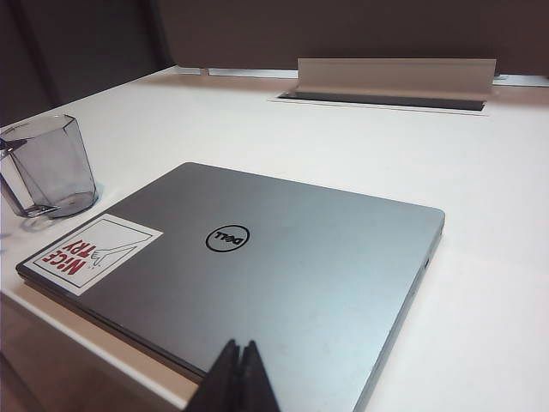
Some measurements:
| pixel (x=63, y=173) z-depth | 17.4 inches |
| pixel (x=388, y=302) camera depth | 10.5 inches |
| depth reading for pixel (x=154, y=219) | 15.6 inches |
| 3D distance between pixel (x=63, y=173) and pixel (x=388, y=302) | 14.8 inches |
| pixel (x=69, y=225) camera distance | 17.6 inches |
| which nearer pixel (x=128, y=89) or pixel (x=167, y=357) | Pixel (x=167, y=357) |
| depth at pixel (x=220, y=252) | 13.2 inches |
